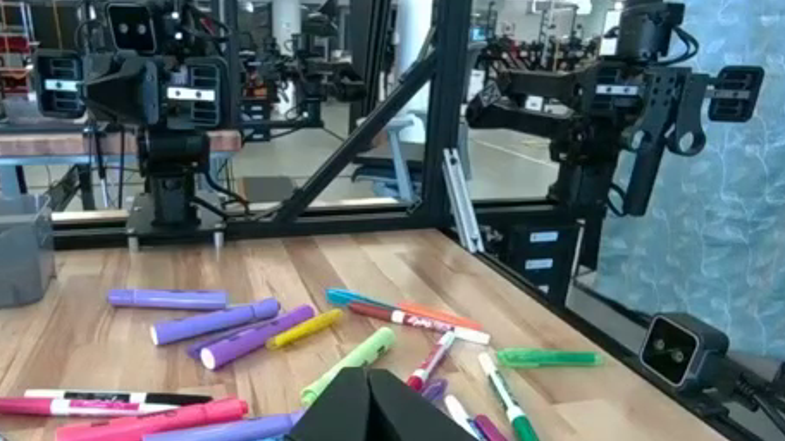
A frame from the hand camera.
> Sliding the purple marker at (240, 345) straight sideways out of the frame, which way is the shorter trip, left or right?
left
> From the camera's view, to sweep the purple marker at (240, 345) away from the gripper, do you sweep to the left?
yes
